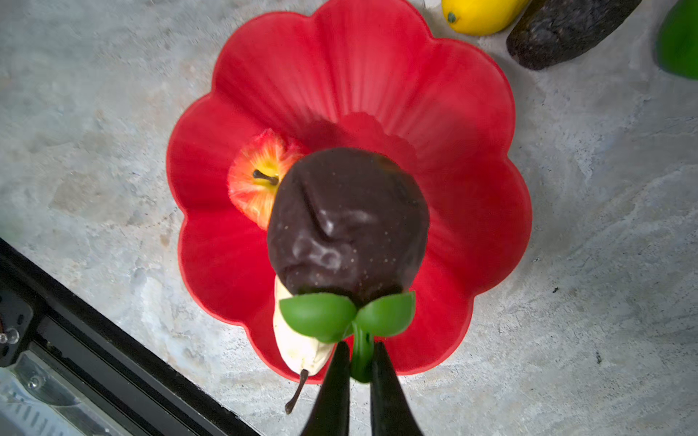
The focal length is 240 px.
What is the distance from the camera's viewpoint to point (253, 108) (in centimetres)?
19.9

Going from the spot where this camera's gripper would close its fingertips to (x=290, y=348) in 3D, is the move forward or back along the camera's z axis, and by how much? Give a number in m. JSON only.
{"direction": "forward", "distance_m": 0.052}

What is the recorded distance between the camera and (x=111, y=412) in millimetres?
239

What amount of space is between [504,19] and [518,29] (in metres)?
0.013

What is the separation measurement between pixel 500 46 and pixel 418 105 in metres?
0.089

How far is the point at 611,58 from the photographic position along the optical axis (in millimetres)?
197

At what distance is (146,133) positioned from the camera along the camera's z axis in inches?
9.43

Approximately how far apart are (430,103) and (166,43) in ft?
0.847

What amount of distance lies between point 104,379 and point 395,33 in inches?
15.48

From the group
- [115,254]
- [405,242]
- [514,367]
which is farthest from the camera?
[115,254]

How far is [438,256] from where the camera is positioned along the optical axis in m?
0.193

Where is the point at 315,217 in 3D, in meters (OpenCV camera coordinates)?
(-0.013, 0.001, 0.071)

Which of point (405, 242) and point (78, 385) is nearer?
point (405, 242)

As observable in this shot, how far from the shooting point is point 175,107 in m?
0.236

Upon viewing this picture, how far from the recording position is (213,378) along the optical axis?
0.232 m

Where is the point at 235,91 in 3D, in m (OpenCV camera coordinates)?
(-0.094, -0.088, 0.187)

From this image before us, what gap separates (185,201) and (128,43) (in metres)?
0.190

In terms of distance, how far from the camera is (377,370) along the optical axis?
0.076m

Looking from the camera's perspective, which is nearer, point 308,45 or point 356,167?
point 356,167

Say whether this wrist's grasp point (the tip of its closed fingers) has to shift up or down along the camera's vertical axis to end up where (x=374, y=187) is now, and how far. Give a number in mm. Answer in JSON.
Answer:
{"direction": "up", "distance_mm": 58}

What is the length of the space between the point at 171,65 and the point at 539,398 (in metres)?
0.433

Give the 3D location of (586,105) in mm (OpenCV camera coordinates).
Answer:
(184, -83, 199)

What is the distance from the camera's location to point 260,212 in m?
0.155

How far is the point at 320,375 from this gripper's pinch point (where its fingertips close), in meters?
0.093

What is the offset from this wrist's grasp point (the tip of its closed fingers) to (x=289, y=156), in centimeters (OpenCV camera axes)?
(-4.4, -8.6, 6.4)

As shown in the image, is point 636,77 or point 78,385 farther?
point 78,385

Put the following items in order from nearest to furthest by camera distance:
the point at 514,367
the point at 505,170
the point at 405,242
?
the point at 405,242 → the point at 505,170 → the point at 514,367
